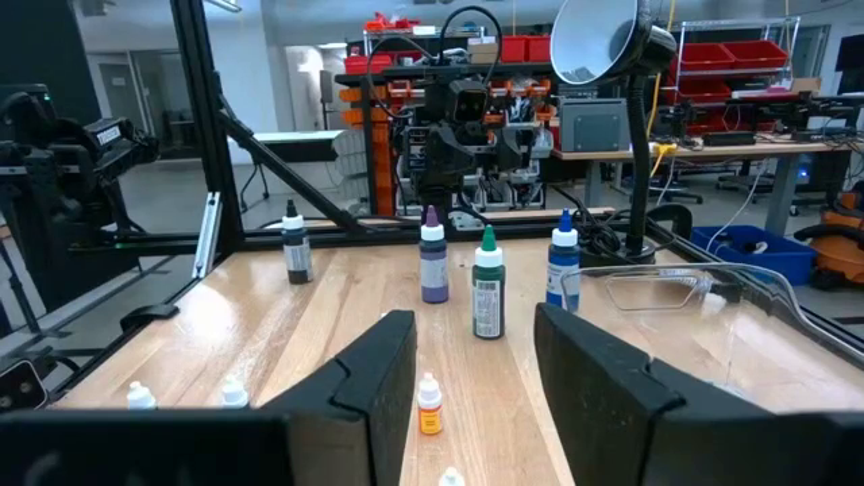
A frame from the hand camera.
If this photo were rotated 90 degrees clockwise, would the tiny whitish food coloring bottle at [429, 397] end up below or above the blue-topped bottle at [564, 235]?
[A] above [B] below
[A]
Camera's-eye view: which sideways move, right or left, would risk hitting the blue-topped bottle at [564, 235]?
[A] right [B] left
[A]
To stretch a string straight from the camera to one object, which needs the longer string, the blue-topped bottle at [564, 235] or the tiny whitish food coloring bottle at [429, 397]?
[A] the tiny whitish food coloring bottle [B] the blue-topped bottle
[B]
